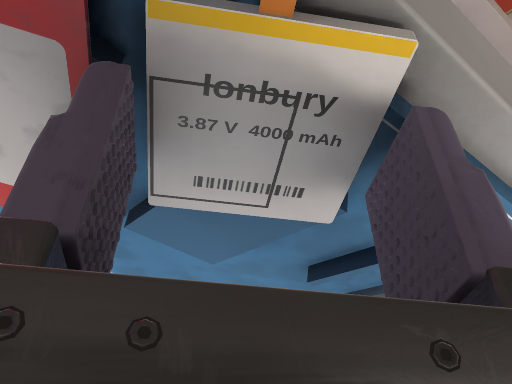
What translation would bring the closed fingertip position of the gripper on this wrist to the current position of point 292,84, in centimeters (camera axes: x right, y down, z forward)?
(0.7, -1.3, -1.0)

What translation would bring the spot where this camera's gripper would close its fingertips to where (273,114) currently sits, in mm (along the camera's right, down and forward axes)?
(3, -7, -2)

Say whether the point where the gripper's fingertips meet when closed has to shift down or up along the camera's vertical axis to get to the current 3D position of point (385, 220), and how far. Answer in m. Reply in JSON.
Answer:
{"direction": "down", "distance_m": 0.023}

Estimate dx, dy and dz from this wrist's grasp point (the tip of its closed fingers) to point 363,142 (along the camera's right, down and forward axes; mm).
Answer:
(30, 0, 6)

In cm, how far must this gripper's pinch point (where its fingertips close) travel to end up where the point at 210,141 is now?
1.7

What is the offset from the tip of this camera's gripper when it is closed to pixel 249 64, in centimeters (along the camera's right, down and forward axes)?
(-0.4, -1.7, -1.4)

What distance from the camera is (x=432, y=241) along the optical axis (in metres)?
0.103

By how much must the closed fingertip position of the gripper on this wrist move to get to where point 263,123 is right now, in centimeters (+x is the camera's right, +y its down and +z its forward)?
(0.0, -0.4, 0.0)

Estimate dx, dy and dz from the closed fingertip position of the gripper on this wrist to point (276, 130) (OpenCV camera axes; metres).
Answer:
(0.004, -0.003, 0.002)

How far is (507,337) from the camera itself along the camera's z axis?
0.070 m

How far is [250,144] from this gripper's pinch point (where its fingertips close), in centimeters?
0.8

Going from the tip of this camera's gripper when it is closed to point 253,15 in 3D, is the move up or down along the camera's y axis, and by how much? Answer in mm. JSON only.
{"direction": "up", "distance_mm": 26}

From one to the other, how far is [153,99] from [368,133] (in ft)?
0.204

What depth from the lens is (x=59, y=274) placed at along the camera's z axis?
65 millimetres

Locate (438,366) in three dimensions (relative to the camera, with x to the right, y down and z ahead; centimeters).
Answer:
(2.6, 2.5, 6.5)

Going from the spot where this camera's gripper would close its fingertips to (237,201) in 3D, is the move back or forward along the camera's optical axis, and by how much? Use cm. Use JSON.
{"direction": "forward", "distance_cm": 2.7}

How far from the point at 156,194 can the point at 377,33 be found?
8.7 centimetres

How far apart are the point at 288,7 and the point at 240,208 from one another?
0.074 metres

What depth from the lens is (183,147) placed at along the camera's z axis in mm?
138

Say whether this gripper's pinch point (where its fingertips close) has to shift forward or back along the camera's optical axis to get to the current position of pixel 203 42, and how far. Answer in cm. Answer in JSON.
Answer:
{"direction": "back", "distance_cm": 1.9}
